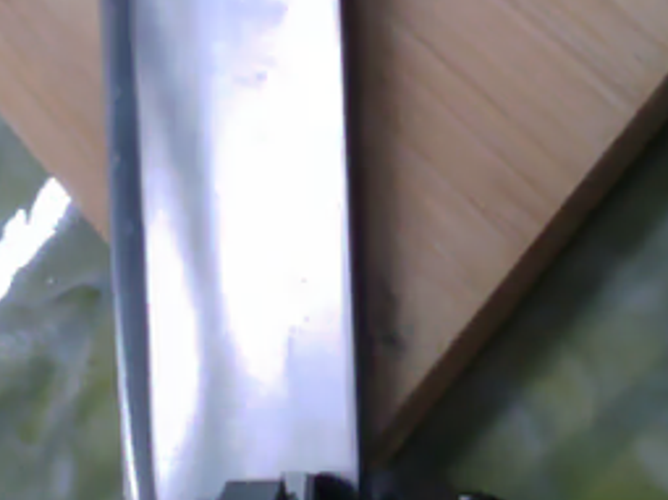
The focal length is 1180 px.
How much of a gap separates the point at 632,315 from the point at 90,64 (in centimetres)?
15.7

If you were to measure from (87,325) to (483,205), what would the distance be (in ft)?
0.454

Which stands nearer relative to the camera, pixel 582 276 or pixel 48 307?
pixel 582 276

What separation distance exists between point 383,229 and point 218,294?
38 millimetres

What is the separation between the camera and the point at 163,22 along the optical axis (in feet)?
0.844

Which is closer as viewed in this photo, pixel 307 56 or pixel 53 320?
pixel 307 56

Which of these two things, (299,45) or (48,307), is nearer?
(299,45)

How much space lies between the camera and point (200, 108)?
253 millimetres

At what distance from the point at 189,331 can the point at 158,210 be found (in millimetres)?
27

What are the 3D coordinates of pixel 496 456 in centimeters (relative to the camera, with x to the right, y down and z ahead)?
(3.7, 4.7, 27.1)

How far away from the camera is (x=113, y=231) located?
10.62 inches

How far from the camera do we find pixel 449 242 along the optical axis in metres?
0.257

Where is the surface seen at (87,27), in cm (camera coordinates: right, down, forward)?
(-6.6, -6.0, 31.6)

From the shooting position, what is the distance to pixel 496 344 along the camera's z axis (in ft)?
0.887

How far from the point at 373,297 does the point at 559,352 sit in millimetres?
44

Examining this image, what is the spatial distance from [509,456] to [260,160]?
3.46 inches

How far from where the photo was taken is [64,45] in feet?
1.053

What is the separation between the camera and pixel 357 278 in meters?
0.246

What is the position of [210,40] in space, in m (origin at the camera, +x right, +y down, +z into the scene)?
(-0.026, -0.045, 0.251)

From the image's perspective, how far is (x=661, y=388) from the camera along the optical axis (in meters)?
0.250

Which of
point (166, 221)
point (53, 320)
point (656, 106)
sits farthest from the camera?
point (53, 320)

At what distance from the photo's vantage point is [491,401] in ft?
0.891

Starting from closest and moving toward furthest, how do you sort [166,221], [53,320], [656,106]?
[656,106] → [166,221] → [53,320]
